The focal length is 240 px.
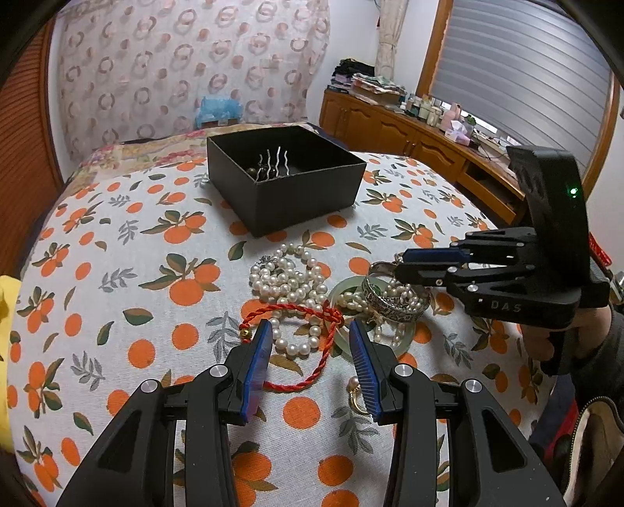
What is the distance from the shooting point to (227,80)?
142.6 cm

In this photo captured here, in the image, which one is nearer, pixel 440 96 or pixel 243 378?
pixel 243 378

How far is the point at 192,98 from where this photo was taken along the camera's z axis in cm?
140.2

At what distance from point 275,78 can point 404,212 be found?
6.625 feet

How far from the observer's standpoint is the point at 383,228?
0.25 m

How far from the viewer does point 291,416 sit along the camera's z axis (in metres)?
0.12

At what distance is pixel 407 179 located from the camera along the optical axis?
36.5 cm

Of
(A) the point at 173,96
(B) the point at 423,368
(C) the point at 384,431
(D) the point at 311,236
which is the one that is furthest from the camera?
(A) the point at 173,96

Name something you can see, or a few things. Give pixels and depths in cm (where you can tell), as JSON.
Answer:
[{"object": "black box", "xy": [285, 176]}, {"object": "red cord", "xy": [292, 306]}, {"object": "pearls", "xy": [285, 273], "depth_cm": 17.3}, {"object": "orange-print tabletop", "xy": [117, 250], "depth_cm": 16.8}]

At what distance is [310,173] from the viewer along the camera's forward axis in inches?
7.49

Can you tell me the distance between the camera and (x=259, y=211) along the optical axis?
186mm

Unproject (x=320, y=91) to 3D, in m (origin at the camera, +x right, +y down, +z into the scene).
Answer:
(0.085, -1.643, 1.834)

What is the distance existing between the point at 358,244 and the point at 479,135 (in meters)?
1.68

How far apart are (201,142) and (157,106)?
36.39 inches

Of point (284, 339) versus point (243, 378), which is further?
point (284, 339)

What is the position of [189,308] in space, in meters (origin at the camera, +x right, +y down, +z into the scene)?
(-0.085, 0.030, 0.151)

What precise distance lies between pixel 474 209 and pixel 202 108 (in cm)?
201.4

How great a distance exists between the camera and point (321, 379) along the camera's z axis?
13.6 cm
